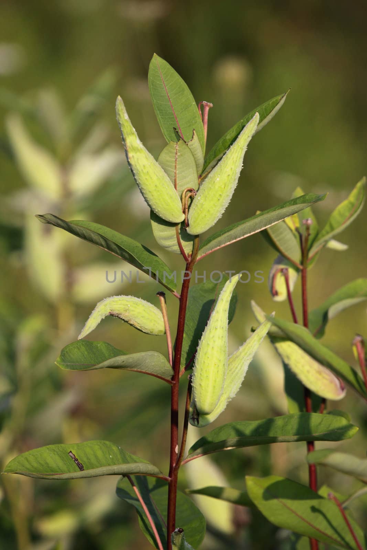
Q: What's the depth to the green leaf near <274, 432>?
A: About 22.6 in
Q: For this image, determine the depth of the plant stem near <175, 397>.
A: About 23.1 in
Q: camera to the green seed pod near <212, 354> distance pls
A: About 21.8 in
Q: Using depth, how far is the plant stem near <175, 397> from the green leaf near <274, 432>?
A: About 2.9 in
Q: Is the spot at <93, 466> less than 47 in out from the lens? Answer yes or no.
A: Yes
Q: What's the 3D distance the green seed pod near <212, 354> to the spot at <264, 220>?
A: About 3.8 in
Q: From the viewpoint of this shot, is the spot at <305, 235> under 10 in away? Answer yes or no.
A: No
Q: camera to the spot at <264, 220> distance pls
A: About 21.7 in
